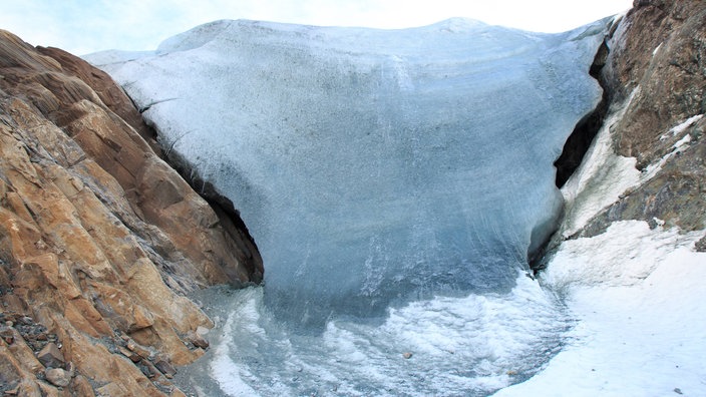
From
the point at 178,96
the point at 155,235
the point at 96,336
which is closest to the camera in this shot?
the point at 96,336

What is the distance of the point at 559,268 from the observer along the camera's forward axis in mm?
6359

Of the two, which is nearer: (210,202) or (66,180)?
(66,180)

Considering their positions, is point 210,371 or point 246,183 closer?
point 210,371

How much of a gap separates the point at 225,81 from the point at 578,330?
5965mm

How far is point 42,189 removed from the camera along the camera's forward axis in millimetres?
5141

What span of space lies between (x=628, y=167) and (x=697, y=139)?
937mm

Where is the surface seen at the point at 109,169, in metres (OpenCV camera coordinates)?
(-2.99, -0.35, 6.80)

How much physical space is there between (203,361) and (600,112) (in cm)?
613

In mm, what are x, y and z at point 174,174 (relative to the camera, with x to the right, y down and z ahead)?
(-2344, -310, 7285)

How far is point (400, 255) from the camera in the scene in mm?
6488

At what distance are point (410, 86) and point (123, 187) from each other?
164 inches

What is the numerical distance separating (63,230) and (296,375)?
2517 millimetres

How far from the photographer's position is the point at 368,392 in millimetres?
4754

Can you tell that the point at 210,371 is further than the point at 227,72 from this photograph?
No

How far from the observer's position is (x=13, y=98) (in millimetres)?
5977

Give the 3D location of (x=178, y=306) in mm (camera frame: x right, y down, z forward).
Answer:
(-1788, 1101, 5652)

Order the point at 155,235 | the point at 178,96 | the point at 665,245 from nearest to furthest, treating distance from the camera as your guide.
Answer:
the point at 665,245 → the point at 155,235 → the point at 178,96

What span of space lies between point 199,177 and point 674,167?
5697 millimetres

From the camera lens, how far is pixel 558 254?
21.5 ft

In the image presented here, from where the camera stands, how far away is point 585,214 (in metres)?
6.64

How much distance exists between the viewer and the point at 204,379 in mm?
5043

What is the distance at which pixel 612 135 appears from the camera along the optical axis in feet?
23.3
